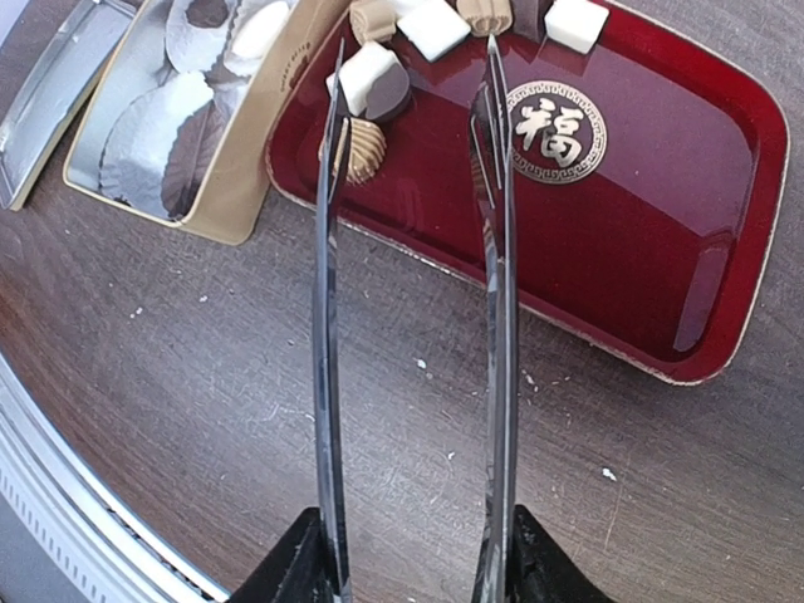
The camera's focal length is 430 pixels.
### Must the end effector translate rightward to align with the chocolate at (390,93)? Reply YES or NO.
NO

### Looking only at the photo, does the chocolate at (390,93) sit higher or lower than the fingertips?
higher

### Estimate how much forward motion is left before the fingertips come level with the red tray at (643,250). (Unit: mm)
108

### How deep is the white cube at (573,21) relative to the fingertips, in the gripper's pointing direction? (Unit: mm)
146

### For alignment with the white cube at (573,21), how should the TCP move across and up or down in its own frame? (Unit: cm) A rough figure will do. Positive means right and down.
8, -14

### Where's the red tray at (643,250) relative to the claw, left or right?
right

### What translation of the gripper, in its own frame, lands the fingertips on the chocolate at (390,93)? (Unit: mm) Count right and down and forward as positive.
-11, -101, 148

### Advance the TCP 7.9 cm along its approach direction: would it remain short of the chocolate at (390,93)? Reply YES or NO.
YES

